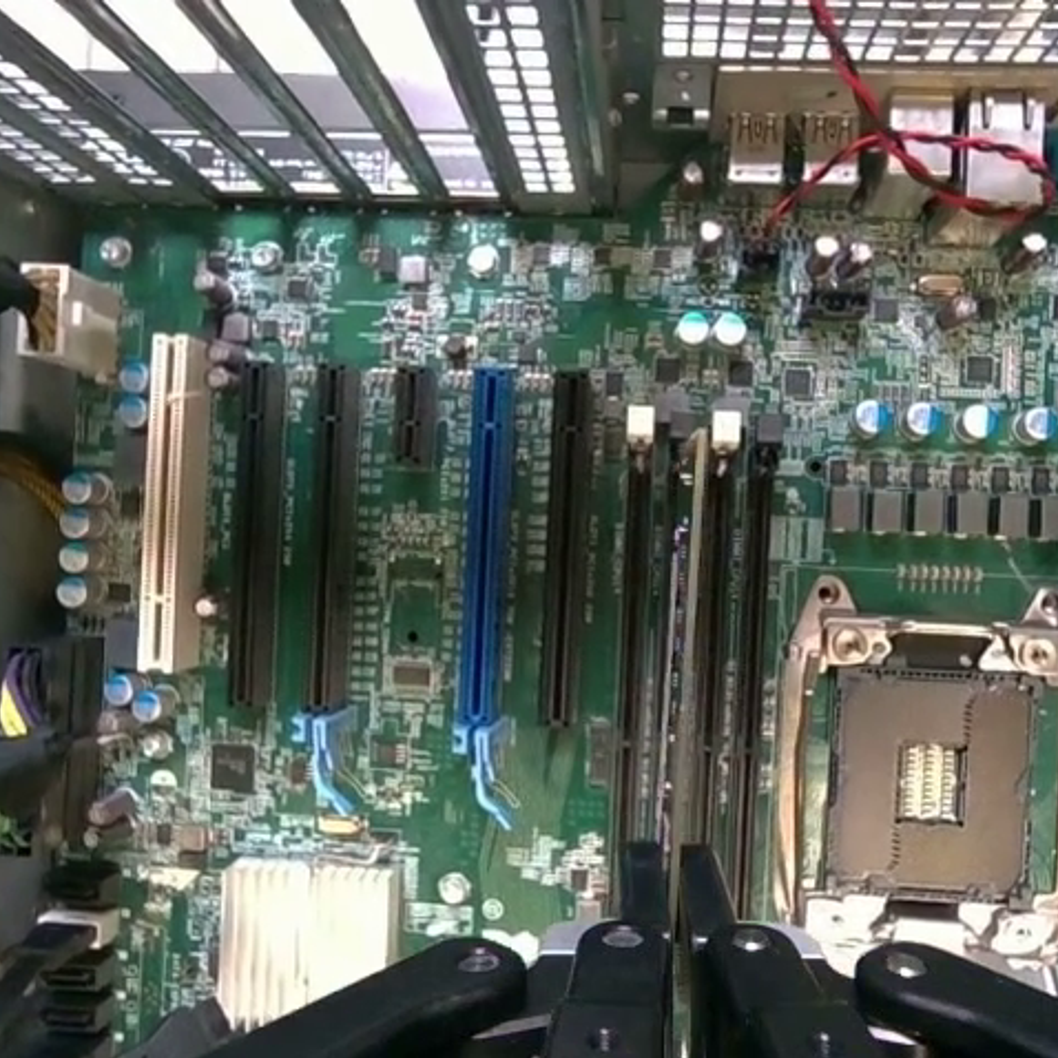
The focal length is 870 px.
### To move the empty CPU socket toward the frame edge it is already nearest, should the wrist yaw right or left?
left

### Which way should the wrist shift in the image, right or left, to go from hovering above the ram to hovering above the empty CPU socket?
right

